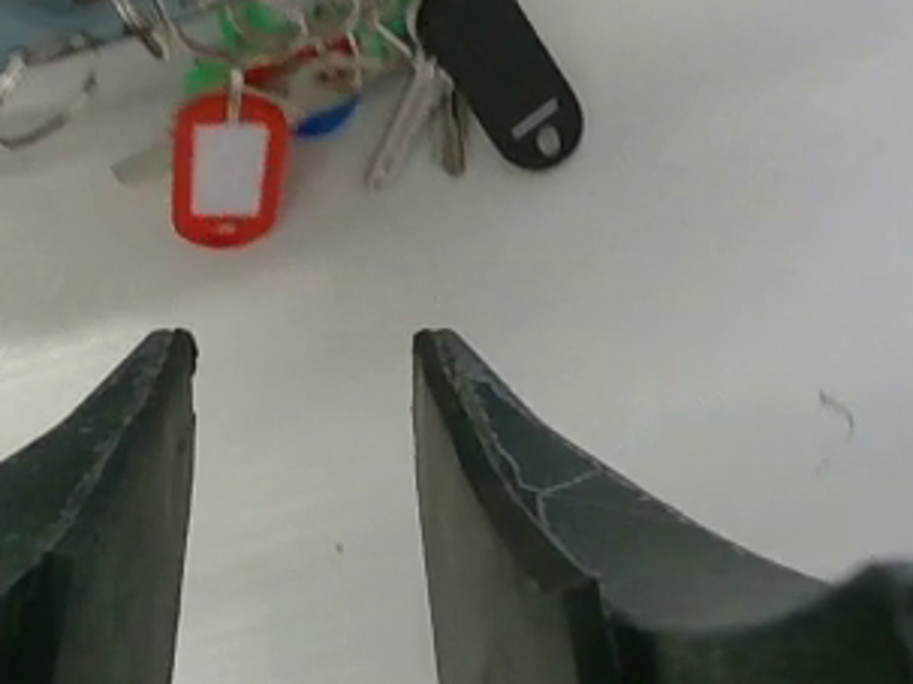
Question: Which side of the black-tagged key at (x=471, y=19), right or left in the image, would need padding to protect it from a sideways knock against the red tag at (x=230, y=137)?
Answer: left

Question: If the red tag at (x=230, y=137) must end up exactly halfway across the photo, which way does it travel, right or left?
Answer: right

